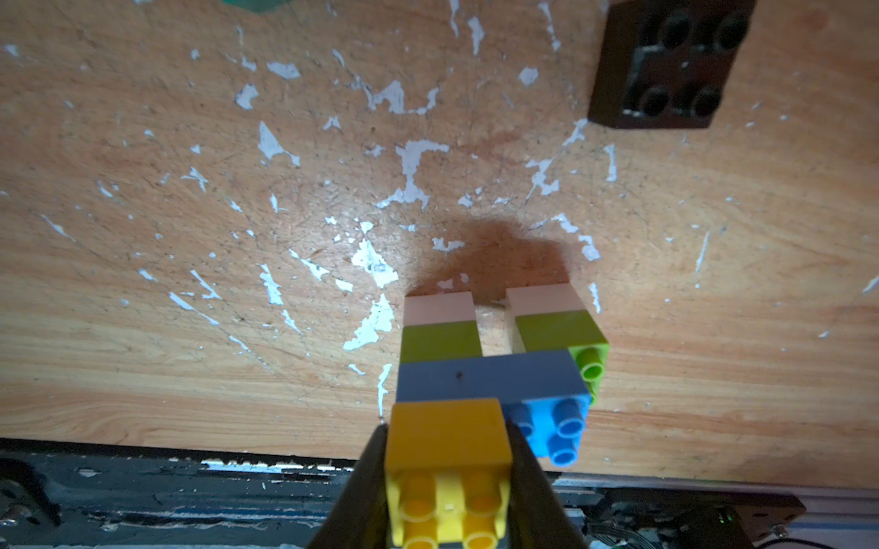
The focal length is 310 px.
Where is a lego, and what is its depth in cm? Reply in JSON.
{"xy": [447, 454], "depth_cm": 7.5}
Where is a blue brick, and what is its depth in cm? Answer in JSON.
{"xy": [535, 382], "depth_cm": 10.4}
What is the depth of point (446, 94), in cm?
10.7
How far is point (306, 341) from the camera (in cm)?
15.7
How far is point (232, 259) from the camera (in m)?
0.13
